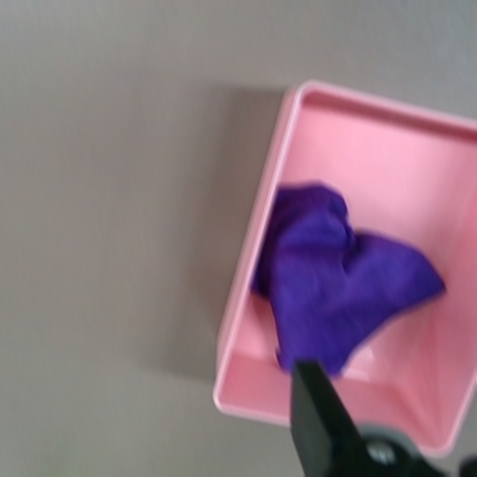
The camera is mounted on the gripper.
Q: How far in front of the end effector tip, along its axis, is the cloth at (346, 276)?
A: 37.1 cm
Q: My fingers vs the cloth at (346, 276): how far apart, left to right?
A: right: 18.9 cm
